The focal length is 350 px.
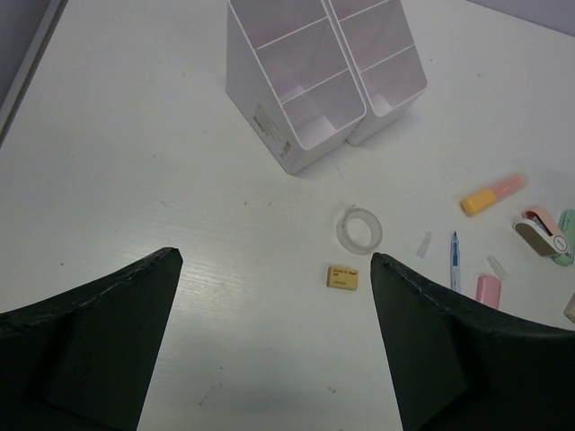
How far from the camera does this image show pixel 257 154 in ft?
1.386

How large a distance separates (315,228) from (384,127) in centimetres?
17.5

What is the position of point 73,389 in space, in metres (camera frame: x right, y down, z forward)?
(-0.048, 0.038, 0.078)

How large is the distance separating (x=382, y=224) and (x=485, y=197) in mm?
146

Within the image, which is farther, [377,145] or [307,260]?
[377,145]

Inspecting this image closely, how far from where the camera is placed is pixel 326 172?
435 mm

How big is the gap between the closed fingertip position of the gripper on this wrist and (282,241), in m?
0.251

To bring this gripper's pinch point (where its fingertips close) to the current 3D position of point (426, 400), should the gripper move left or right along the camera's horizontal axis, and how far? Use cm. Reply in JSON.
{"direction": "right", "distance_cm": 4.2}

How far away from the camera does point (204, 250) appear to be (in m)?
0.380

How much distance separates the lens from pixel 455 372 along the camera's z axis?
2.93 inches

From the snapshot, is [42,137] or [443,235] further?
[443,235]

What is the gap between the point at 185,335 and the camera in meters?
0.354

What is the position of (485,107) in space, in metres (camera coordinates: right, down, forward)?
(0.294, -0.166, 0.519)

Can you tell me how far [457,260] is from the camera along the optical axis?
17.27 inches

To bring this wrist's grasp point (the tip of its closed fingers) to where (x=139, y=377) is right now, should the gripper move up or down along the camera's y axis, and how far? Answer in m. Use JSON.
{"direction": "down", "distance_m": 0.035}

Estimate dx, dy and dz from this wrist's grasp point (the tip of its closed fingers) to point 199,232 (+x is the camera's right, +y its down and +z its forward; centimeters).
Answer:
(-8.9, -0.2, 23.5)

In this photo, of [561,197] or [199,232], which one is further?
[561,197]

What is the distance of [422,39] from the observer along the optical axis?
53.0 cm

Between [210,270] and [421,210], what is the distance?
271 millimetres

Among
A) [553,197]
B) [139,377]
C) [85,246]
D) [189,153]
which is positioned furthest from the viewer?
[553,197]

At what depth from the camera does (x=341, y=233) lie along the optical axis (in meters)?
0.407

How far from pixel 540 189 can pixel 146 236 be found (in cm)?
53.0

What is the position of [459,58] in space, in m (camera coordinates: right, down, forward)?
(0.263, -0.245, 0.535)

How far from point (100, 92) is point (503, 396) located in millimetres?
460

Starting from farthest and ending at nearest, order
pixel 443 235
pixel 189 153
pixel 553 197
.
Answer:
pixel 553 197 > pixel 443 235 > pixel 189 153

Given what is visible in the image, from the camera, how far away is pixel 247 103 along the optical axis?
39.7cm

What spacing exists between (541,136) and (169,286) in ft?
1.959
